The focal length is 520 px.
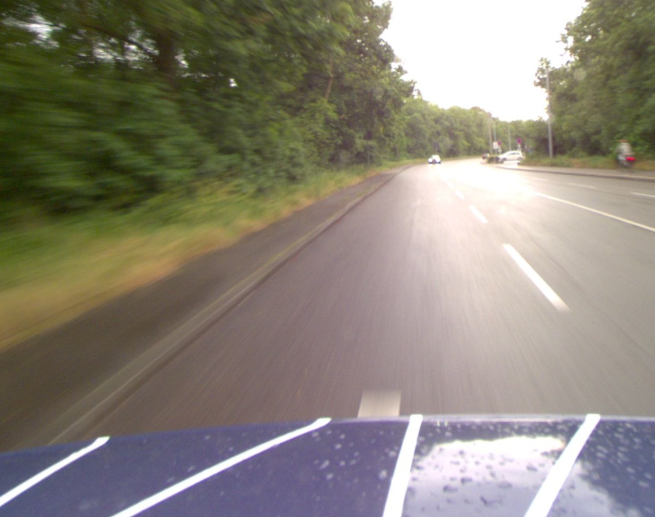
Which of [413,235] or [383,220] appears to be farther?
[383,220]

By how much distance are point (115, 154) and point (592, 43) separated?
127ft

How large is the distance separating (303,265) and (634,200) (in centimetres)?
1118

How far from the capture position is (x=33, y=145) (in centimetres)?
882

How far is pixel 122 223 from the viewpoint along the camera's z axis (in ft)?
32.6

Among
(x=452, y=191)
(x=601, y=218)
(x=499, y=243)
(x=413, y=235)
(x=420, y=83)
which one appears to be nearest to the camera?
(x=499, y=243)

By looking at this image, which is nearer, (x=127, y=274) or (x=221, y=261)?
(x=127, y=274)

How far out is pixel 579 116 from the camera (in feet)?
123

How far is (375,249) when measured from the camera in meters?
9.00

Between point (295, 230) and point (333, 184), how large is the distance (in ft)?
31.1

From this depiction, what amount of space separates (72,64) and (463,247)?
35.5 feet

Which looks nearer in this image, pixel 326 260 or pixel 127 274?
pixel 127 274

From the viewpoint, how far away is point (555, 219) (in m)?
11.3

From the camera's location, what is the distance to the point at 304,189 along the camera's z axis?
16.3m

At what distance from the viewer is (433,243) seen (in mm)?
9447

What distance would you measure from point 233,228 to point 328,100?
17731mm

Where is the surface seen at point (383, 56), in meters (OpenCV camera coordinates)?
(3.28, -11.60, 28.66)

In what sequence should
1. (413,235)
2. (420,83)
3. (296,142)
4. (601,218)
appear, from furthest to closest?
(420,83)
(296,142)
(601,218)
(413,235)

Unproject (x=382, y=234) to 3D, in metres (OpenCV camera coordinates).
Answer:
(1.16, -0.47, 10.46)

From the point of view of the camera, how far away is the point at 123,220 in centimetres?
993

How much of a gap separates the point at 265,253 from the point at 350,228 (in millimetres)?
3191

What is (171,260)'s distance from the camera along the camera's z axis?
7.93 metres

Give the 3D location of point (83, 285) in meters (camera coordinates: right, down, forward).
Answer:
(-2.67, 0.24, 6.68)
